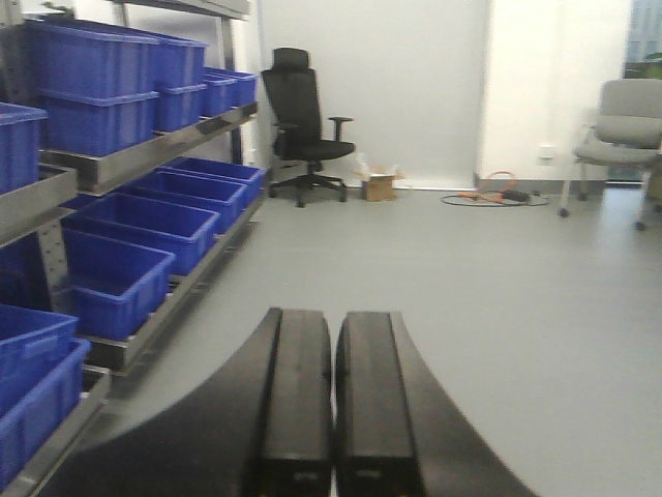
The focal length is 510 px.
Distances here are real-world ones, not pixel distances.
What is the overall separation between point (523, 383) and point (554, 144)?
2533mm

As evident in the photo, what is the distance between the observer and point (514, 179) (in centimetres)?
379.7

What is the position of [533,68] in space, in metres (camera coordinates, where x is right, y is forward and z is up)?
(1.499, 3.595, 1.097)

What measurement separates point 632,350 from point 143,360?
175.1 cm

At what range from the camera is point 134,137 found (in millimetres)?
1486

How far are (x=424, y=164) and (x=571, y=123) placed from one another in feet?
3.45

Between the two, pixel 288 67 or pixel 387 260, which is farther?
pixel 288 67

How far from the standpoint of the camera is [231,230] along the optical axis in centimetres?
245.5

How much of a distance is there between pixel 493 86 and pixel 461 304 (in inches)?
82.00

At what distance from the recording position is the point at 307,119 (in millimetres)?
3673

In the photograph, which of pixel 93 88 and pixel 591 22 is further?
pixel 591 22

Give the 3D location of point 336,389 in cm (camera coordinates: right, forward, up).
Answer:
(0.3, 9.3, -3.0)

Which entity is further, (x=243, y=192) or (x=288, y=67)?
(x=288, y=67)

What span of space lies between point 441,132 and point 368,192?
0.74 metres

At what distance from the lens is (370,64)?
3.77 meters

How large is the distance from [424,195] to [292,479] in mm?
3849

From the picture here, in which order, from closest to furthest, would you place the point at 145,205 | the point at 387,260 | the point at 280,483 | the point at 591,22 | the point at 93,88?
the point at 280,483, the point at 93,88, the point at 145,205, the point at 387,260, the point at 591,22

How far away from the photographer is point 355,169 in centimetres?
388.3

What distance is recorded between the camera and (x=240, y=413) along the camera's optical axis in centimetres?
8.1

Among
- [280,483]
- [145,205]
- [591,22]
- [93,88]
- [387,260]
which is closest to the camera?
[280,483]

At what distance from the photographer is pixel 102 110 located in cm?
127.1

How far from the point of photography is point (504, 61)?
3605 mm

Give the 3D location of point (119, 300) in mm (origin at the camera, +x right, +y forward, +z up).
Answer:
(-551, 1417, -208)
